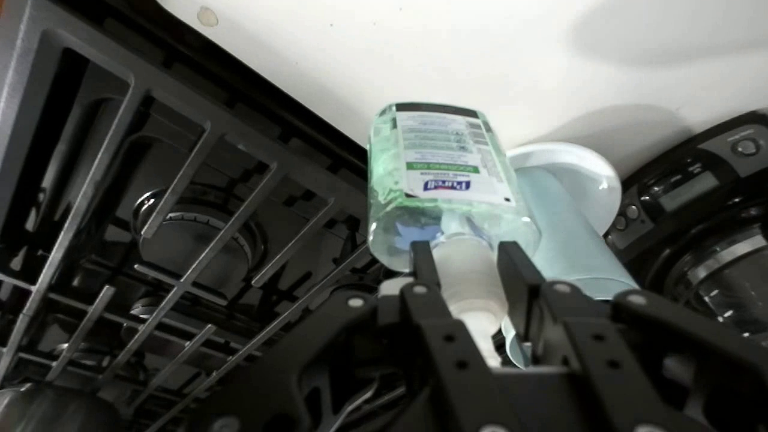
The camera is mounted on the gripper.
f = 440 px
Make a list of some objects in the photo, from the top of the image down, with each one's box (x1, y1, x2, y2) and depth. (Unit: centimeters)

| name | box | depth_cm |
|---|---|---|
| black gas stove | [0, 0, 384, 430] | 36.1 |
| white plate | [506, 142, 622, 235] | 33.5 |
| light blue cup | [502, 167, 638, 367] | 27.5 |

